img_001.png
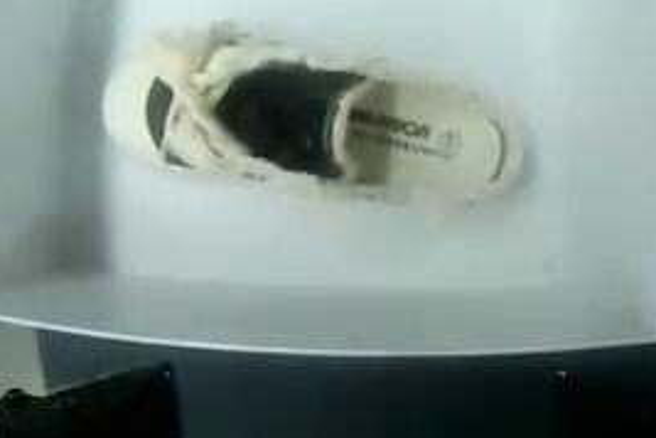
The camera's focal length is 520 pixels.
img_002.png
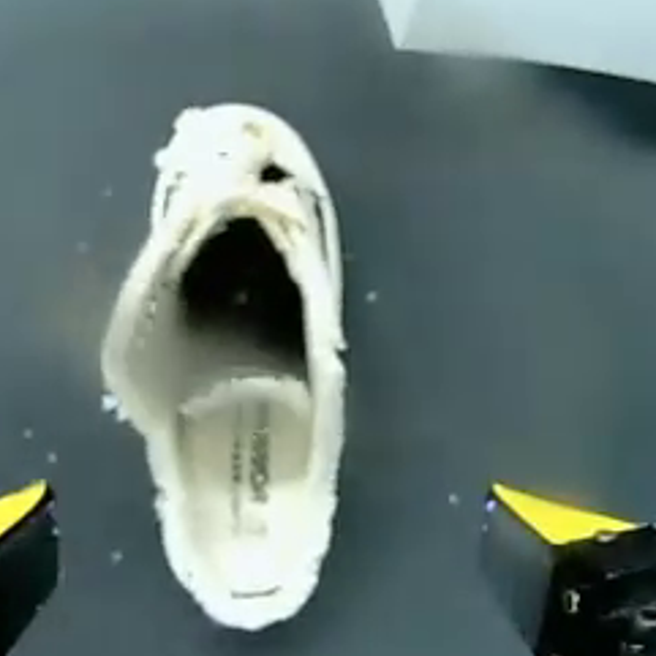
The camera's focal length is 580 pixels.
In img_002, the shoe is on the left.
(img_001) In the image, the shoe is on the left.
